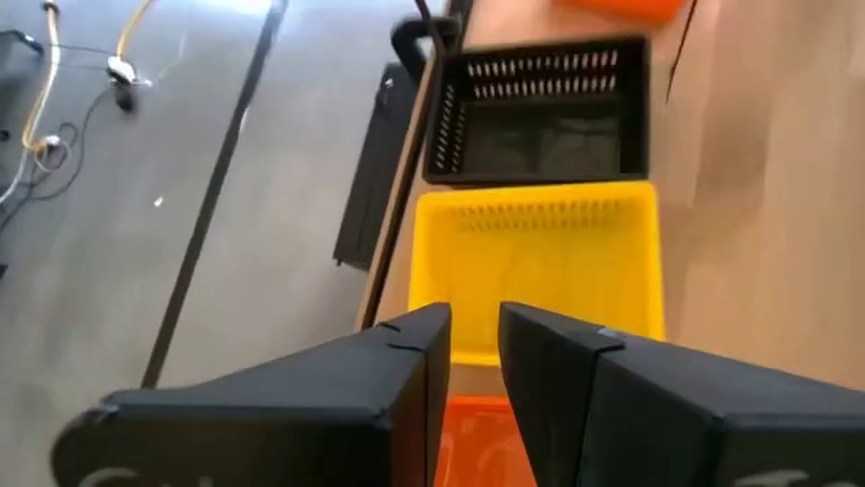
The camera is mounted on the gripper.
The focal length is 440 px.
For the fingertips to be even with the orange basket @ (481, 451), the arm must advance fifteen centimetres.
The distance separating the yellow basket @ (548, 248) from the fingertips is twenty-four centimetres.
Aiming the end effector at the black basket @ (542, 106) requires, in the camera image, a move up.
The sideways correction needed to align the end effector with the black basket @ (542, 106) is eight centimetres right.
